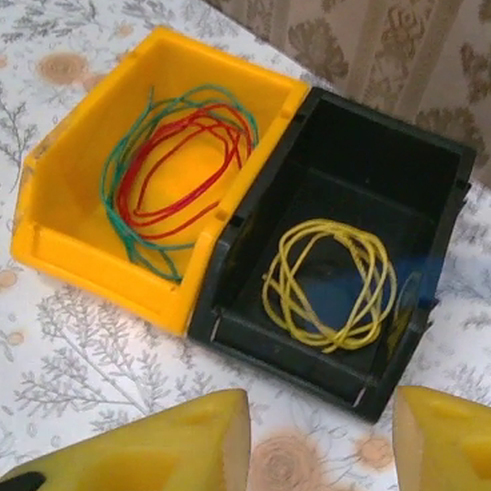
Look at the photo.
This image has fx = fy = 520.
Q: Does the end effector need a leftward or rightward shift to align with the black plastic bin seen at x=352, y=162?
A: right
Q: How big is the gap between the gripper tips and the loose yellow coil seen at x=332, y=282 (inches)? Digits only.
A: 10.6
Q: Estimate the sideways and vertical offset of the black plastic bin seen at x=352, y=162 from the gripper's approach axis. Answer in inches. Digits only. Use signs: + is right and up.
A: 1.1, -2.3
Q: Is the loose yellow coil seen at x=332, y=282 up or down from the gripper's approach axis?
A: down
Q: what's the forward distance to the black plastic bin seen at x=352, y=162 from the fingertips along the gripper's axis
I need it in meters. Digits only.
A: 0.302
